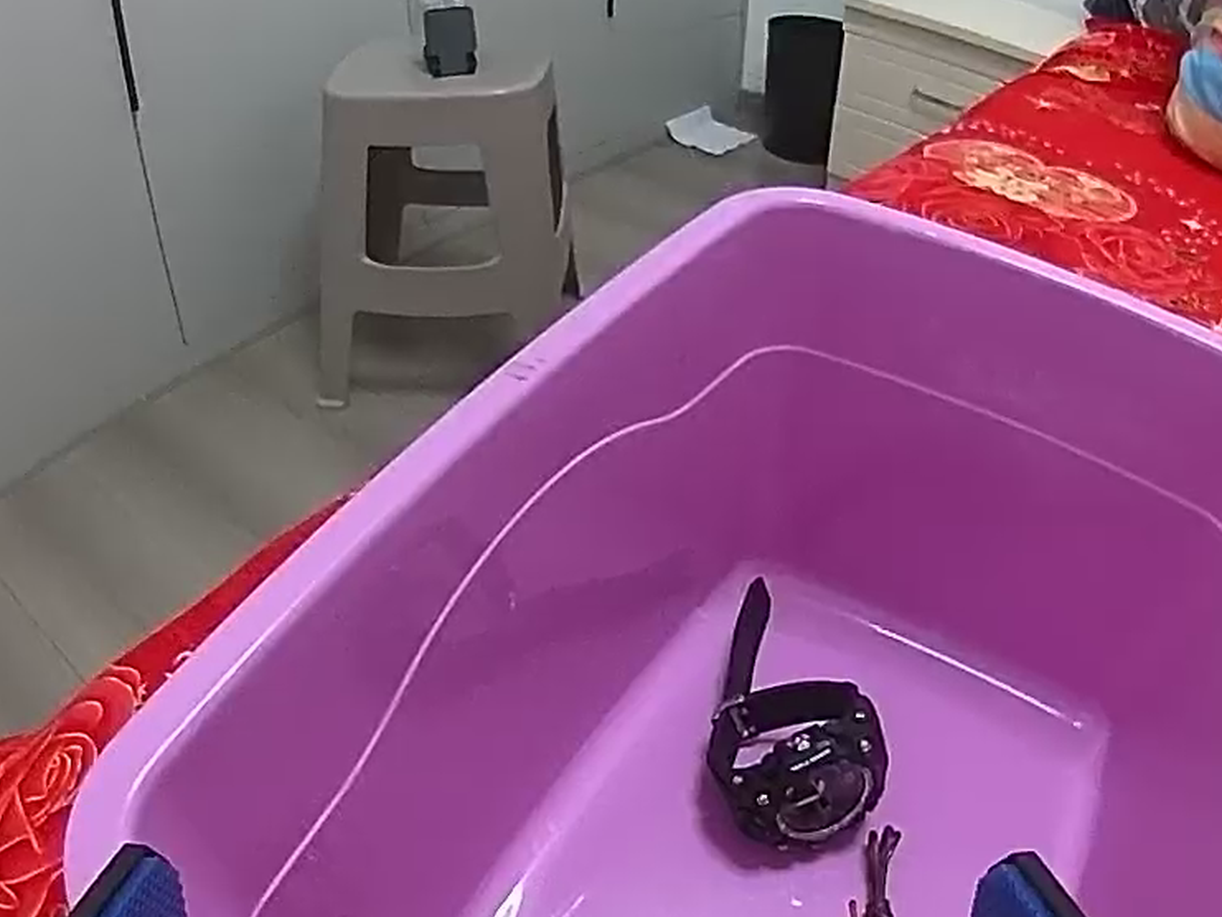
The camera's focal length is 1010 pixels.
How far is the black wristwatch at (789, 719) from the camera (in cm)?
38.7
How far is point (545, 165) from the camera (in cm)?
122.3
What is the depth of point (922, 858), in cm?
37.5
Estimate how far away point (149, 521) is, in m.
1.273
